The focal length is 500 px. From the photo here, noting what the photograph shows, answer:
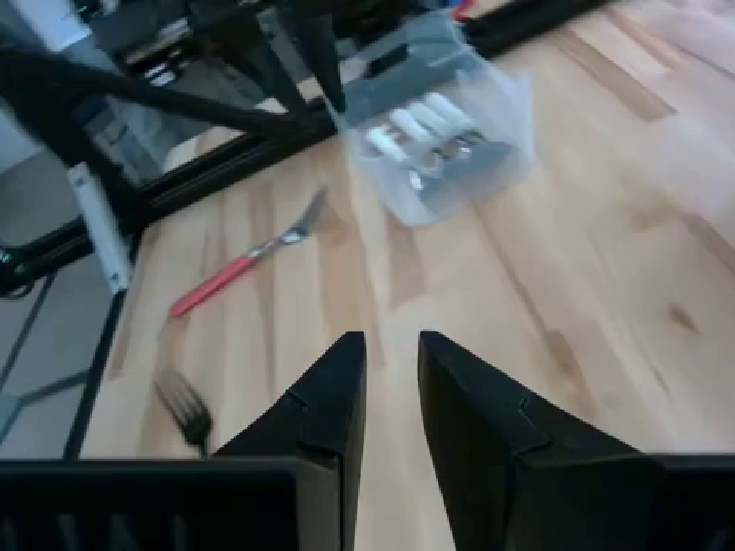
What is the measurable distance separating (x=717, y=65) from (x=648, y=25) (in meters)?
0.10

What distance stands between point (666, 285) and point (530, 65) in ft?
0.99

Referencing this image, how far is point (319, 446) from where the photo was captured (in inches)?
2.39

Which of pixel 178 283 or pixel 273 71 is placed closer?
pixel 273 71

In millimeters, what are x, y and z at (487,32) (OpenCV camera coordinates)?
(132, -267, 547)

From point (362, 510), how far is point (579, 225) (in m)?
0.23

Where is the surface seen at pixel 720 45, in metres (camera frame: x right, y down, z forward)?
(0.287, -0.188, 0.408)

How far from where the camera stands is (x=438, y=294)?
36.2 cm

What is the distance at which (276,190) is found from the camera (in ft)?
1.82

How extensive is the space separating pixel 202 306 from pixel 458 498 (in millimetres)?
427

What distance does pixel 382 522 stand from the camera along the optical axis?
27.4 centimetres

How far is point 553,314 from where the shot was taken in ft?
1.03

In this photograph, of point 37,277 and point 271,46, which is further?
point 37,277

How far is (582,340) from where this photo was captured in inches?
11.60

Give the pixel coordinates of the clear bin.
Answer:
(441, 140)

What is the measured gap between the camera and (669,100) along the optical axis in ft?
1.28

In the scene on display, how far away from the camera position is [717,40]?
412 mm

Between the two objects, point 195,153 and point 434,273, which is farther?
point 195,153
